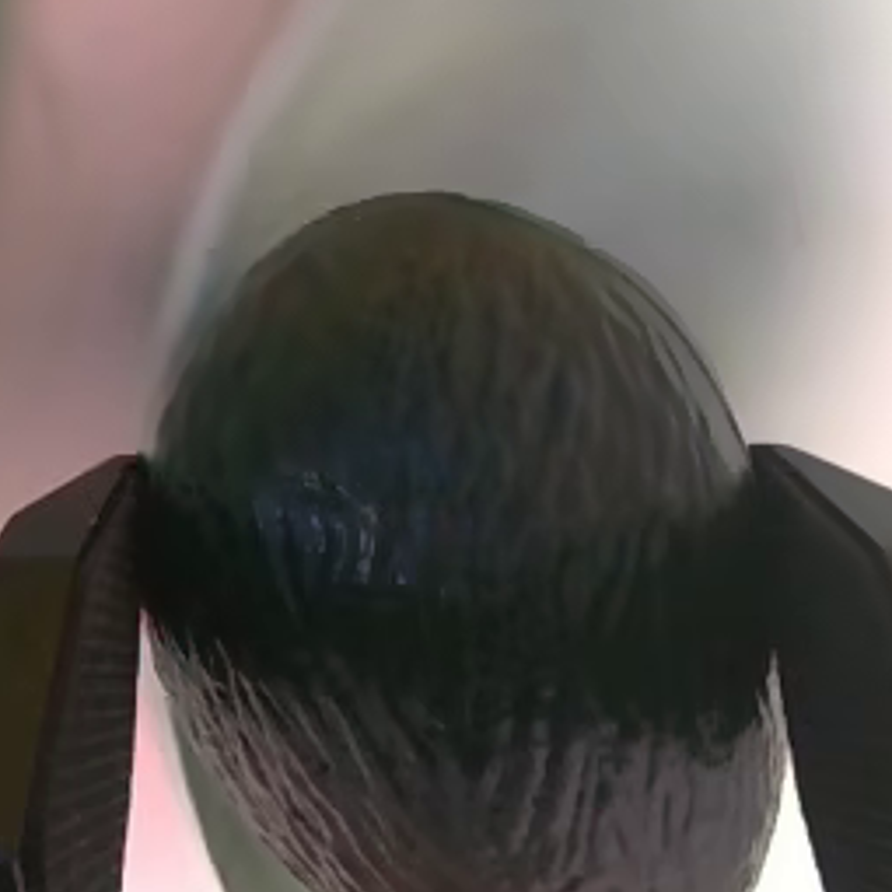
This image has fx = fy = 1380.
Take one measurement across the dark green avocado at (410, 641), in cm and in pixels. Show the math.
Real size ≈ 5.3 cm
Edge pixels: (159, 671), (760, 600)
Size in the image = sqrt((760 - 159)^2 + (671 - 600)^2) = 605 px
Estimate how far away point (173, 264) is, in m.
0.15
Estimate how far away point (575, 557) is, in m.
0.10
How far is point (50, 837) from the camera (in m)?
0.08
